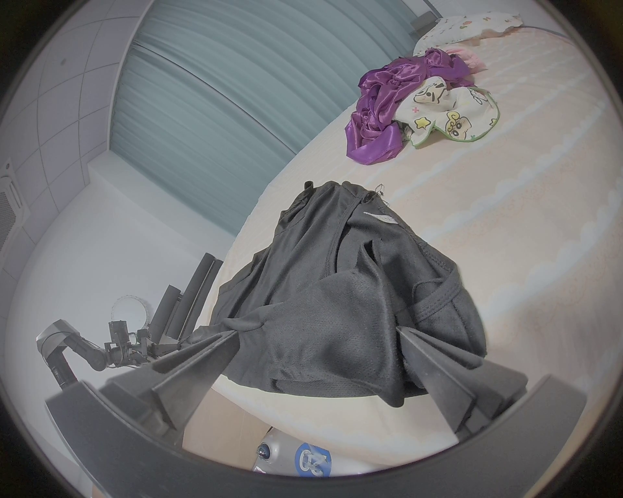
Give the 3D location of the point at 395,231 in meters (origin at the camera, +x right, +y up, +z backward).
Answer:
(0.079, 0.016, -0.147)

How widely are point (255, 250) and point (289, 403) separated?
43.3 cm

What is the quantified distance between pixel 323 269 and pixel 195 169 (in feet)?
7.465

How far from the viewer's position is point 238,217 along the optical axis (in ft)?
7.382

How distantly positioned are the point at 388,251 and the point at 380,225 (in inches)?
1.23

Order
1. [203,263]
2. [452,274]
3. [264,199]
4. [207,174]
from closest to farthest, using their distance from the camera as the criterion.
[452,274] < [264,199] < [207,174] < [203,263]

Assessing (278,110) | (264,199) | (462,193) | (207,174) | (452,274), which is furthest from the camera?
(207,174)

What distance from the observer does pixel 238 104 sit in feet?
3.844

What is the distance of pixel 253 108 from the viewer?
1.203 meters

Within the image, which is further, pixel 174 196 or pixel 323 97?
pixel 174 196

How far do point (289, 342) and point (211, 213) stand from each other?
260.5 cm

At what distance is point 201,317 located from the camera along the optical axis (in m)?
0.642

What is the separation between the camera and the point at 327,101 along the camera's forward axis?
1127mm

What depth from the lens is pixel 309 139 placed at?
139.5 cm

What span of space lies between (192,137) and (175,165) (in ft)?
1.627

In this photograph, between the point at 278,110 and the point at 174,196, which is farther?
the point at 174,196

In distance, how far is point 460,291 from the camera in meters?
0.085

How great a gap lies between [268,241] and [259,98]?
59.44 inches

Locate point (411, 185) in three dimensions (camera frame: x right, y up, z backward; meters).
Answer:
(0.119, 0.076, -0.174)

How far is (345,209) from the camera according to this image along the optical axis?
0.736 ft

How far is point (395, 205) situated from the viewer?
0.589ft

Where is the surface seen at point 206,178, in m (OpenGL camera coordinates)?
(-1.294, 0.875, -1.772)

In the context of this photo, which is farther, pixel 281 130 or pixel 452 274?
pixel 281 130
